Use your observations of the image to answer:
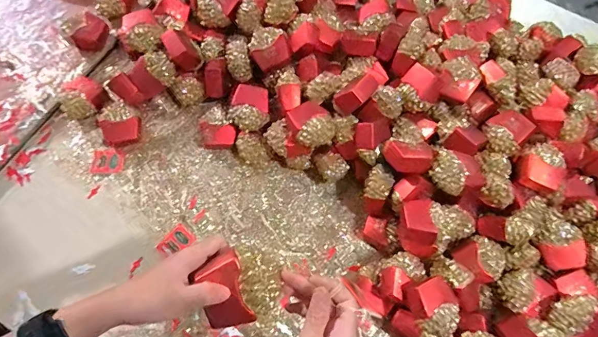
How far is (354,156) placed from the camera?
0.71 metres

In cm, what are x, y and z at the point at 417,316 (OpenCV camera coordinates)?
(17.3, 21.6, 55.5)

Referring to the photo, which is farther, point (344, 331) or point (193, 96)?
point (193, 96)

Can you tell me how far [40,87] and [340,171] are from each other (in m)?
0.62

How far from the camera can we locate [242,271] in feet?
1.20

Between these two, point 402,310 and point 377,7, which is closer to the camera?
point 402,310

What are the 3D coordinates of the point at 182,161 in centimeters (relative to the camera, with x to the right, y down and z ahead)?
(-22.3, -1.4, 72.9)

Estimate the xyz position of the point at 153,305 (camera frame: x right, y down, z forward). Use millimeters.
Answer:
(-133, 125, 347)

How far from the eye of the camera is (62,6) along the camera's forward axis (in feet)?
2.73

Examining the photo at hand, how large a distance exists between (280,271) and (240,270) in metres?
0.04

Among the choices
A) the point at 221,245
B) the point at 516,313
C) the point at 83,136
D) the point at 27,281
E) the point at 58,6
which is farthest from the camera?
the point at 58,6

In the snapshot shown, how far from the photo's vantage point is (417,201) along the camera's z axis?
2.002ft

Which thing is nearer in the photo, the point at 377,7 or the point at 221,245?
the point at 221,245

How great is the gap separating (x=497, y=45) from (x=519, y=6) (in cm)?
27.3

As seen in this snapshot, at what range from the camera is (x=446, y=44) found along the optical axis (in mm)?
768

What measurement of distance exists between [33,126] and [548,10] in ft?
4.01

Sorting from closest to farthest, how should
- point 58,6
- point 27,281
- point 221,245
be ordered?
point 221,245 → point 27,281 → point 58,6

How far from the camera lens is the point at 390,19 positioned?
74.5cm

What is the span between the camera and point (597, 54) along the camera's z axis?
0.79 metres

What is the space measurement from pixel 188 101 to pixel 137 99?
0.307ft

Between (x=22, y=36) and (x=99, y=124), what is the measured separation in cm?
28.7

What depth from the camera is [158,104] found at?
75.8 cm

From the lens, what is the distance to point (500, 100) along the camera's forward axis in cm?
68.8
